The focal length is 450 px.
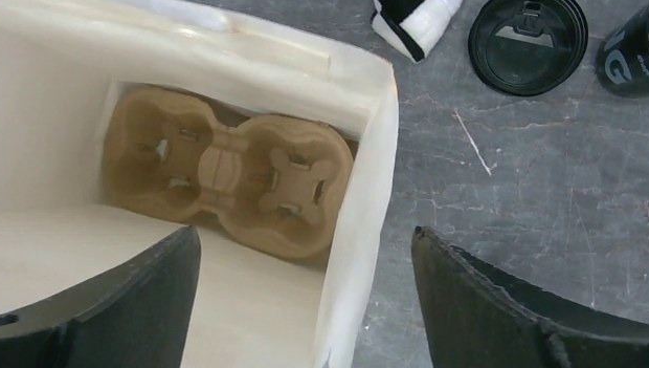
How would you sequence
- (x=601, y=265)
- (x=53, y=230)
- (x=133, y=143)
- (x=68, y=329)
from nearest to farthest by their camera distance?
(x=68, y=329)
(x=53, y=230)
(x=133, y=143)
(x=601, y=265)

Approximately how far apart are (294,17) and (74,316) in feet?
1.282

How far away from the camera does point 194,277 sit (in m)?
0.139

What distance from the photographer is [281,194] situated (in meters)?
0.388

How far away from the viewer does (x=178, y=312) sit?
0.403 feet

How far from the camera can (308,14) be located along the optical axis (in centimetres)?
42.3

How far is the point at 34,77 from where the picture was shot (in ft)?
0.994

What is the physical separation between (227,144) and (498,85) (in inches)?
9.39

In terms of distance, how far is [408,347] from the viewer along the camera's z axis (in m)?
0.420

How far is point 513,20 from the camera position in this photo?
39.6 centimetres

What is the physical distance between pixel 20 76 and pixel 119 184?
11.9cm

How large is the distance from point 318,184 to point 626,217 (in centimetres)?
28.4

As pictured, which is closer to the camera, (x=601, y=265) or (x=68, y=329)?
(x=68, y=329)

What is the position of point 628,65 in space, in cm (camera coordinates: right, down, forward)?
(23.9, -9.3, 36.1)

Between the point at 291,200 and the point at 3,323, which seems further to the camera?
the point at 291,200

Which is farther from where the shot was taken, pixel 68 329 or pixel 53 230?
pixel 53 230

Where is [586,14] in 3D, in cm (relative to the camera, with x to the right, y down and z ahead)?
(24.0, -15.5, 42.0)

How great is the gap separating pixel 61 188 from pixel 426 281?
1.072 ft

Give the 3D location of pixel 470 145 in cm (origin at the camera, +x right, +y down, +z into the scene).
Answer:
(13.4, -3.6, 42.0)

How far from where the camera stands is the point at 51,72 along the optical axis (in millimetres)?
316

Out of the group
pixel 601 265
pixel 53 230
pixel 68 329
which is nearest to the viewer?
pixel 68 329

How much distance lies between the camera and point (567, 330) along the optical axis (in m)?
0.067

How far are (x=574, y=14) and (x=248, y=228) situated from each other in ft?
1.061
